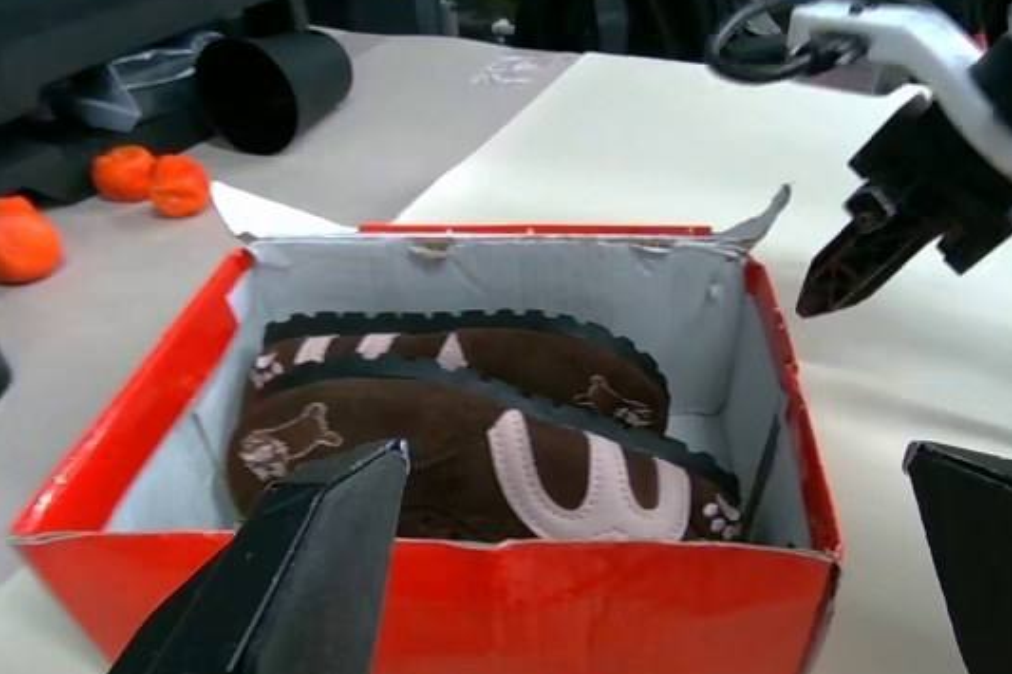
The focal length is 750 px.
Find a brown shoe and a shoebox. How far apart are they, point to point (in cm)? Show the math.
Brown shoe: at (553, 357), depth ≈ 25.8 cm
Shoebox: at (618, 633), depth ≈ 19.2 cm
Gap in the image plane ≈ 8.0 cm
Depth gap = 25.8 − 19.2 = 6.6 cm
Total distance = √(gap in the image plane² + depth gap²) = √(8.0² + 6.6²) = 10.4 cm
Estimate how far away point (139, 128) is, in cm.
51.5
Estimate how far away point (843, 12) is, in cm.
26.1
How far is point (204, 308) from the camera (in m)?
0.253
